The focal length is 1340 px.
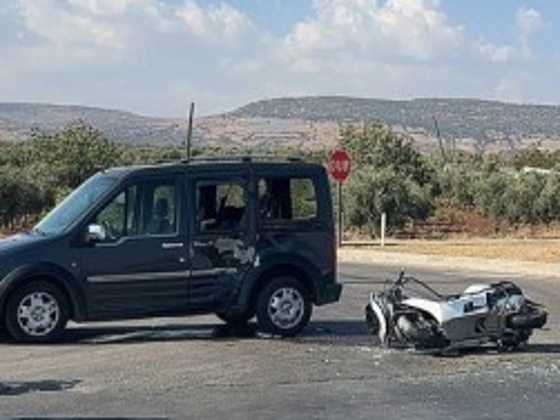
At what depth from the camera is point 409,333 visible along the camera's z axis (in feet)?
43.3

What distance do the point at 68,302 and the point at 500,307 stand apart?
4.49 m

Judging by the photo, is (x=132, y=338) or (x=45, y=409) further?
(x=132, y=338)

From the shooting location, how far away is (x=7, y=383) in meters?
11.2

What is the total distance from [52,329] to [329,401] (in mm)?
4681

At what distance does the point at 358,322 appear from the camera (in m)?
16.3

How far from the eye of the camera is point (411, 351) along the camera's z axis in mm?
13319

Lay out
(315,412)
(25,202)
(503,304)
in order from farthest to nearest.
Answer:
(25,202) > (503,304) > (315,412)

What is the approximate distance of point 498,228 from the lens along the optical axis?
49.3 metres

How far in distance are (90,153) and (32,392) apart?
46.9 metres

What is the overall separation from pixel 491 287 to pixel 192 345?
311cm

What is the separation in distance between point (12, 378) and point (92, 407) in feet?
5.73

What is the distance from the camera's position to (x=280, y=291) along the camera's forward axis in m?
14.6

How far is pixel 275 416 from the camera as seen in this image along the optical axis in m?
9.54

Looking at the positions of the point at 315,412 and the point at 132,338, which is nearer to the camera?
the point at 315,412

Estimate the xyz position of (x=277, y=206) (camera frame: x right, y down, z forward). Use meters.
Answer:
(-0.02, -0.04, 14.83)

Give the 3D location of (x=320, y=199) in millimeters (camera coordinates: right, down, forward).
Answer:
(454, -113, 15103)

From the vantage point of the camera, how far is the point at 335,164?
35495mm

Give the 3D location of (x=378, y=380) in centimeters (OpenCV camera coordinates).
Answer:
(83, 144, 1135)

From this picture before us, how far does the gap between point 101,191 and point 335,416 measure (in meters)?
5.66

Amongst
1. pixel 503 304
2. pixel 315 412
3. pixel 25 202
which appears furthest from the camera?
pixel 25 202

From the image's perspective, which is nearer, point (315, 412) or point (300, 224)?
point (315, 412)

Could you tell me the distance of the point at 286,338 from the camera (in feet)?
47.4
